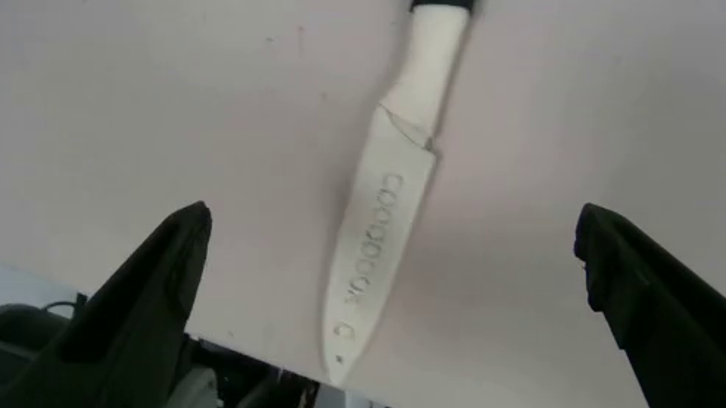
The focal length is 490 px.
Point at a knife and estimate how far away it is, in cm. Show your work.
Position in the image: (396, 162)
Endpoints: (359, 160), (427, 180)
Size in the image = √((427 − 359)² + (180 − 160)²) = 71 px
Physical size ≈ 2.5 cm
Depth = focal length × physical size / size in the image = 490 × 2.5 / 71 = 17.3 cm
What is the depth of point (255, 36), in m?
0.17
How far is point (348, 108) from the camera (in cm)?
16.8
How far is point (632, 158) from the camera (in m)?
0.16
